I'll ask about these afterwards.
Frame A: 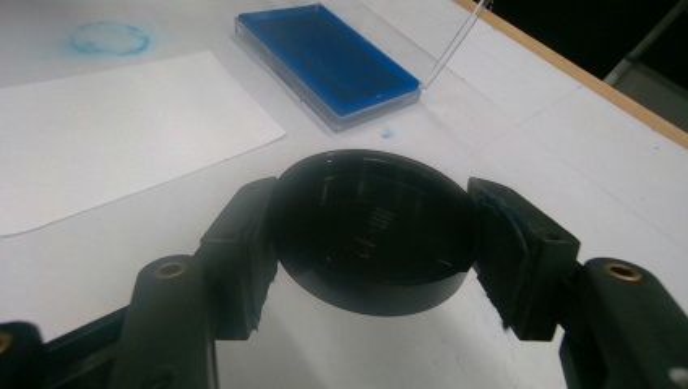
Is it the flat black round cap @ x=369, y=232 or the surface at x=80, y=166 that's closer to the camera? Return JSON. {"value": "flat black round cap @ x=369, y=232"}
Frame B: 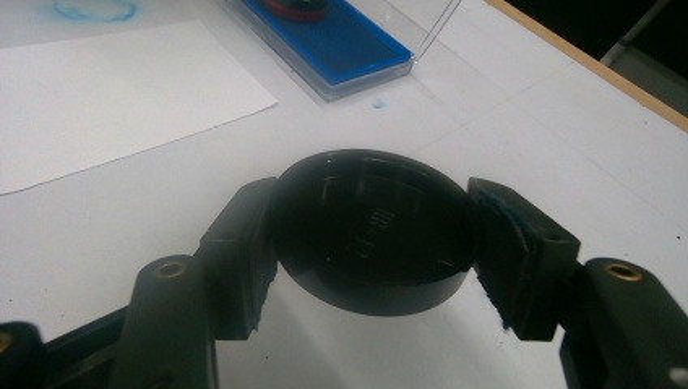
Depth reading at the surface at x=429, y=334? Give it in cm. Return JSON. {"value_cm": 15.7}
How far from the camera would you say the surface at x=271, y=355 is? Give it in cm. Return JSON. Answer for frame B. {"value_cm": 13.7}
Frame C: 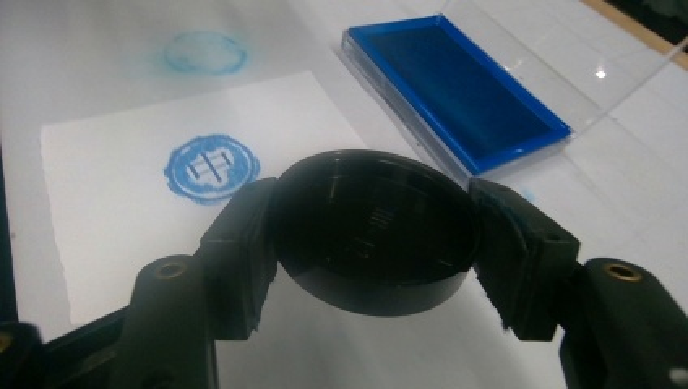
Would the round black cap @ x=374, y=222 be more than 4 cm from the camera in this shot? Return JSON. {"value": true}
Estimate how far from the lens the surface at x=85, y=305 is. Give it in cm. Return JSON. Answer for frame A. {"value_cm": 14.0}
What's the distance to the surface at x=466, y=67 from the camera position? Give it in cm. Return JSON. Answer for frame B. {"value_cm": 31.4}
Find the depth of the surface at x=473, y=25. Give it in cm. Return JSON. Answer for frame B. {"value_cm": 37.1}
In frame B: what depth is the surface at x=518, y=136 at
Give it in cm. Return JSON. {"value_cm": 26.7}
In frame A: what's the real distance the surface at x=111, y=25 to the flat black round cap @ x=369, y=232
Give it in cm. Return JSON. {"value_cm": 28.4}
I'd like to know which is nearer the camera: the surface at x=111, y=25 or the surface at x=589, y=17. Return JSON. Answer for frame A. {"value": "surface at x=111, y=25"}
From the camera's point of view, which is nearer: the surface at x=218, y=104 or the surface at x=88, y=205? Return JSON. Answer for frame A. {"value": "surface at x=88, y=205"}
